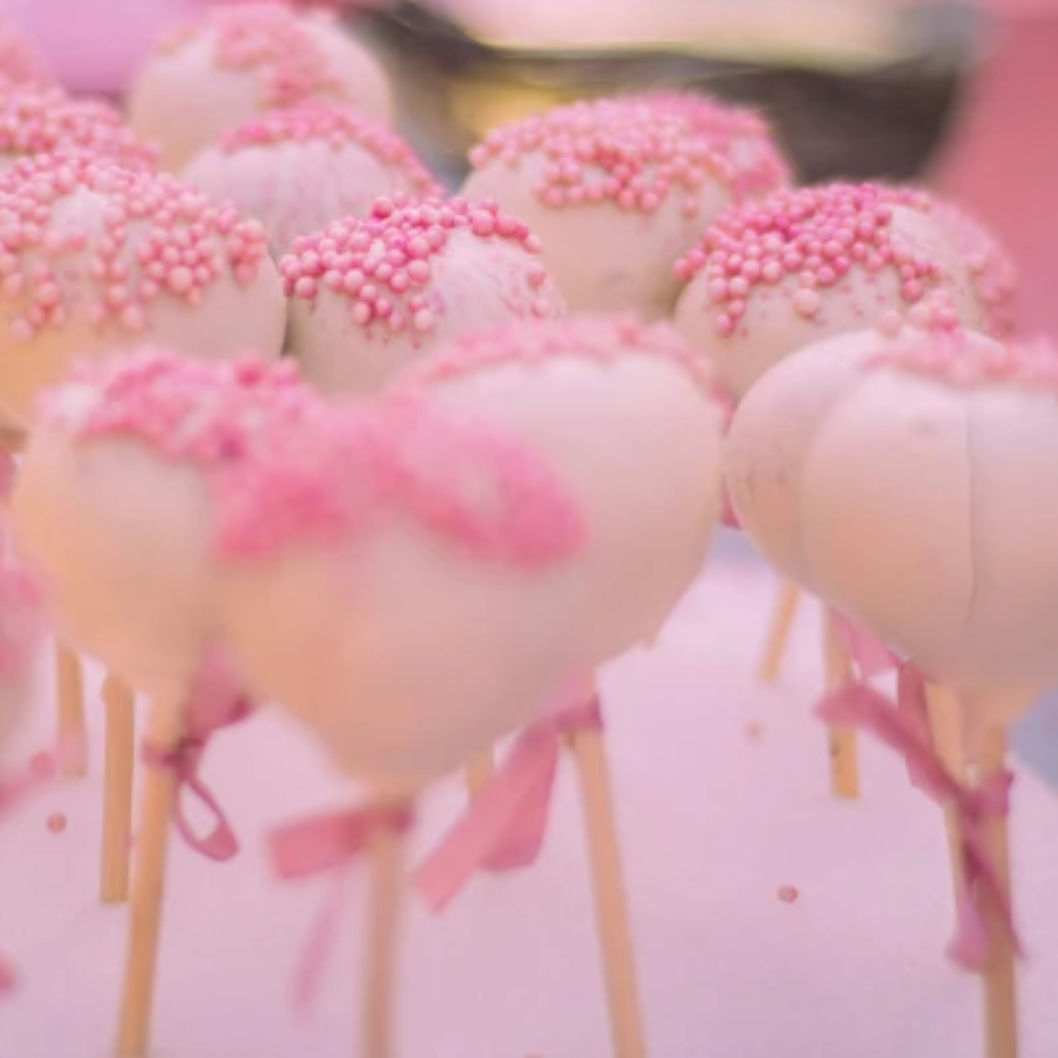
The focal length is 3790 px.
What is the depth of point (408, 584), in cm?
42.1
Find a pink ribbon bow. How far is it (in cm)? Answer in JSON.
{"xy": [951, 799], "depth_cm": 46.9}
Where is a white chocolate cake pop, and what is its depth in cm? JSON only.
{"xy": [402, 586], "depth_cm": 42.1}
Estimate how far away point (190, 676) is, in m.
0.457
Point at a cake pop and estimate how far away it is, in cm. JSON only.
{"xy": [106, 274], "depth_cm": 49.0}
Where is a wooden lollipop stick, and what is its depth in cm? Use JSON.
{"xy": [148, 893], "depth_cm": 47.2}
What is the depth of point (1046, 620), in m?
0.450
